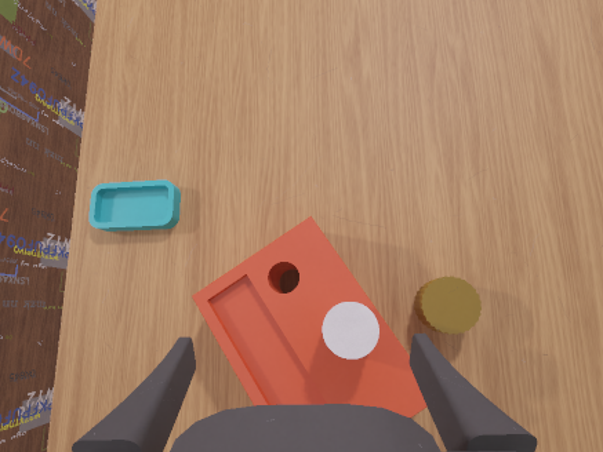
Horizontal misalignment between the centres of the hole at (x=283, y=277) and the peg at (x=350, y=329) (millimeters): 56
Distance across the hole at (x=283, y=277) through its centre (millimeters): 23
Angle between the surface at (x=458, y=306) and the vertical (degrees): 90
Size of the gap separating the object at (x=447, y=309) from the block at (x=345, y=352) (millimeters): 26
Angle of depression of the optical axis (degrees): 75
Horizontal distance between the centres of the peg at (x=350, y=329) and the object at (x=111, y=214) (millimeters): 215
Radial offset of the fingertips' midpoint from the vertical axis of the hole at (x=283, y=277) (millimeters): 45
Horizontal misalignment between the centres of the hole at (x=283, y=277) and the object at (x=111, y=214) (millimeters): 159
